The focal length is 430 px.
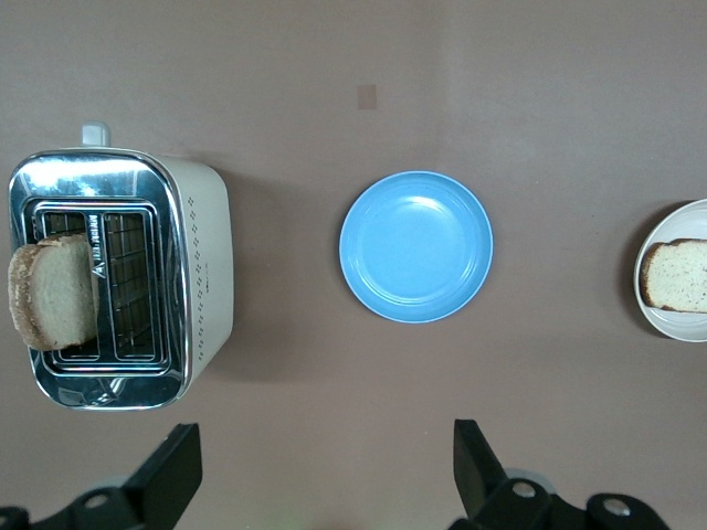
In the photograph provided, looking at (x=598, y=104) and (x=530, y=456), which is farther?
(x=530, y=456)

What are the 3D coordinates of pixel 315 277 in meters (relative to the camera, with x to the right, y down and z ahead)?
(-0.056, 0.011, 0.580)

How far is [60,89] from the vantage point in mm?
527

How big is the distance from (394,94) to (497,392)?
43.6 cm

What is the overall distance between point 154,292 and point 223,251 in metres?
0.124

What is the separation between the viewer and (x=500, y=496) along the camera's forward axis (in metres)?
0.103

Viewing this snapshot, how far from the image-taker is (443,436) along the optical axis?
0.629 metres

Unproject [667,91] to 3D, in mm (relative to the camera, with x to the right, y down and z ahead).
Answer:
(400, -230, 547)

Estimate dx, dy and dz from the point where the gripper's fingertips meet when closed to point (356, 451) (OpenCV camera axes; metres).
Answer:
(0.009, 0.206, 0.466)

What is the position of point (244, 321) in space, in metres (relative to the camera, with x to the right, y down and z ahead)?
(-0.154, 0.072, 0.588)

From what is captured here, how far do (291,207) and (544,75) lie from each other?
1.194 feet

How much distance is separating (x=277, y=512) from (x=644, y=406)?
0.572 m

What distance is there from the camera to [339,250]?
1.795 ft

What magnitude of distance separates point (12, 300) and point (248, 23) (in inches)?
15.67

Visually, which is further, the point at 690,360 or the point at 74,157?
the point at 690,360

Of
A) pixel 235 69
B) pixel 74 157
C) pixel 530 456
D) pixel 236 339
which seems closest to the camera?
pixel 74 157

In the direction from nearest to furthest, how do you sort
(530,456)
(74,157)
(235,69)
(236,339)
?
(74,157)
(235,69)
(236,339)
(530,456)

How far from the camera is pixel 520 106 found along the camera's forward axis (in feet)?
1.791

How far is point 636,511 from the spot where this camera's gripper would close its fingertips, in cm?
10.1

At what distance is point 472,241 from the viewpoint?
563 millimetres

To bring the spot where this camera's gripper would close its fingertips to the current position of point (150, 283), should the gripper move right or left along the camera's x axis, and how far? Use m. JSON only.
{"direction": "left", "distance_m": 0.181}

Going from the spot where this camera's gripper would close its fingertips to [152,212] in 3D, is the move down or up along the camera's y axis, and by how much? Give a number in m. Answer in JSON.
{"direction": "up", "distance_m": 0.113}

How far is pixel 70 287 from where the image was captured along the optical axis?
1.266ft

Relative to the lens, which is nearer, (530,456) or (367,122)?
(367,122)

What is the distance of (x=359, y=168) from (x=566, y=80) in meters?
0.286

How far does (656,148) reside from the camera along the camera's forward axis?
560 mm

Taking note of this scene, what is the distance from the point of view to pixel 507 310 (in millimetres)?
596
